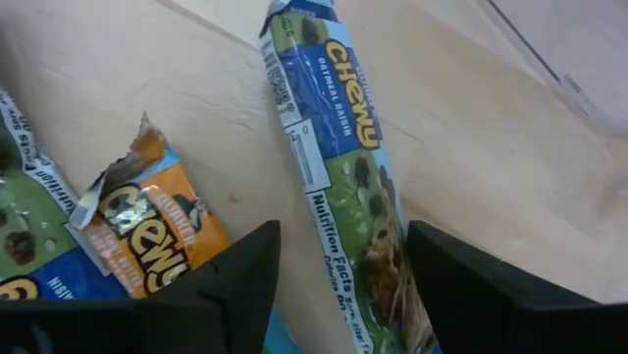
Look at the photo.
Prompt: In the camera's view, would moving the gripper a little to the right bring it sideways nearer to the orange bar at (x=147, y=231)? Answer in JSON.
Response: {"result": "no"}

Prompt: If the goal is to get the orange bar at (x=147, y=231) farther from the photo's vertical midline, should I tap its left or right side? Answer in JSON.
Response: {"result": "right"}

